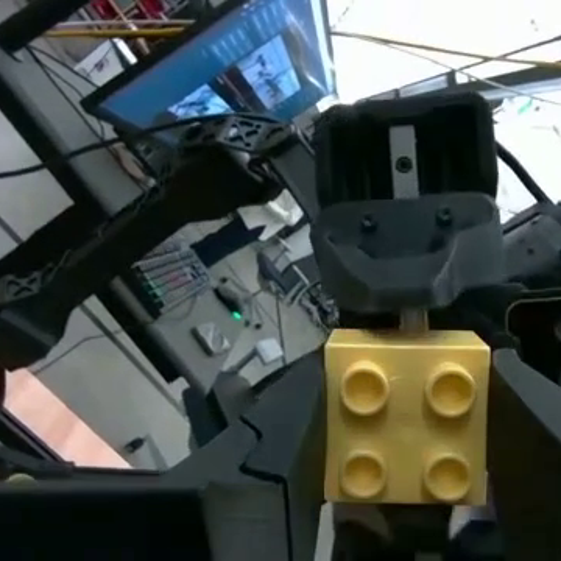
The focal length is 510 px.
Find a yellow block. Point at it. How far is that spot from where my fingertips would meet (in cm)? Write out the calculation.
Where the fingertips would meet: at (397, 373), depth ≈ 11.0 cm
Yellow block: at (405, 381), depth ≈ 9.9 cm
Ahead = object depth - fingertip depth = 9.9 - 11.0 = -1.1 cm
Right of the fingertips ≈ 0.1 cm
Down from the fingertips ≈ 0.0 cm
Distance = √(ahead² + right² + down²) = √((-1.1)² + 0.1² + 0.0²) = 1.1 cm
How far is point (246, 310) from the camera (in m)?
1.583
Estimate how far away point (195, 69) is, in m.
0.849
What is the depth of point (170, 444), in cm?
233.7
